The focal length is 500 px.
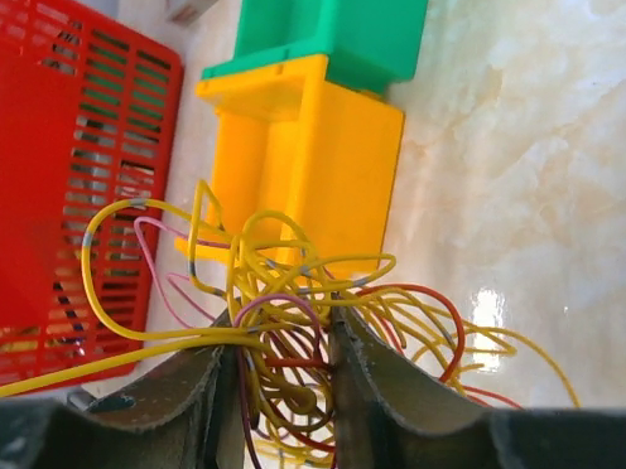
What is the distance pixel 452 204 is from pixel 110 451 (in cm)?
25.4

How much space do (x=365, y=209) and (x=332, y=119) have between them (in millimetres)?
59

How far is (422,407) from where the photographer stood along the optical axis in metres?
0.07

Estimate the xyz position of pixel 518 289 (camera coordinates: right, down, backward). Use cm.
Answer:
(9.9, 2.7, -24.0)

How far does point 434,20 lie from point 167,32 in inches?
17.34

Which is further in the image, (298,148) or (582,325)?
(298,148)

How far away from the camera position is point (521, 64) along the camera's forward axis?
252mm

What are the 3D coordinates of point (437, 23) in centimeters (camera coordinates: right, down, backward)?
(7.4, -12.6, -29.6)

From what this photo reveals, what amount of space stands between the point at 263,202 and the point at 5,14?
0.29 metres

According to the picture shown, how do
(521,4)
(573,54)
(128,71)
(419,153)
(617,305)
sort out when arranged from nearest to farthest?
(617,305) < (573,54) < (521,4) < (419,153) < (128,71)

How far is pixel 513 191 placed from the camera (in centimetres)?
24.8

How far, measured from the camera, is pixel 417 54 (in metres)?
0.30

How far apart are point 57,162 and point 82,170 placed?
2.8cm

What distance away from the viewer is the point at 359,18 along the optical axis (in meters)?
0.27

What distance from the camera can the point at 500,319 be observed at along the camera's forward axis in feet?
0.80

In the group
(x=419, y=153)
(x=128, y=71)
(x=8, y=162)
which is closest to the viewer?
(x=419, y=153)

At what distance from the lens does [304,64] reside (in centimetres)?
25.6

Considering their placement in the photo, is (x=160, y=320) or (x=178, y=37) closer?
(x=160, y=320)

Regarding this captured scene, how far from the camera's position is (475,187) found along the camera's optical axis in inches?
10.41

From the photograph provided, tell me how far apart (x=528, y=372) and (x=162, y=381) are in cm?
19.8

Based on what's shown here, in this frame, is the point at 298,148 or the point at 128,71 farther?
the point at 128,71

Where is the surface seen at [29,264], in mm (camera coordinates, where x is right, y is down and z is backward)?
(-276, 29, -474)

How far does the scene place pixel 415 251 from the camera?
0.950 feet
